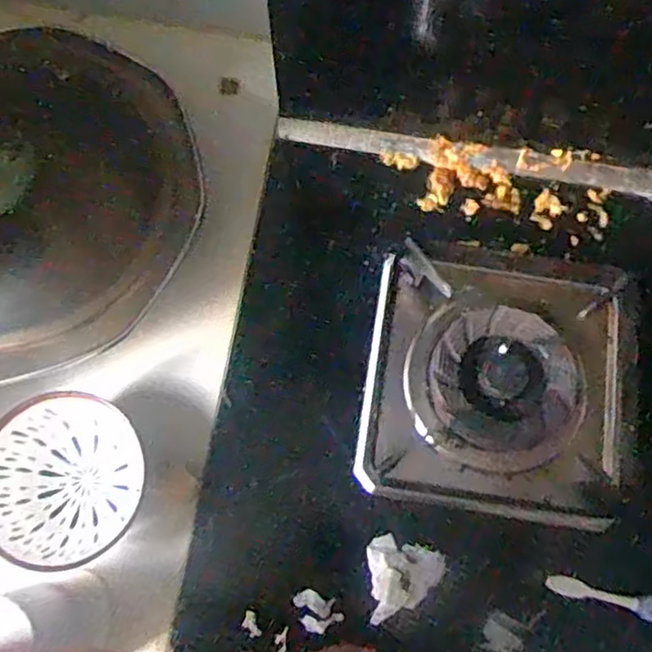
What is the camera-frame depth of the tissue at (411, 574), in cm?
51.2
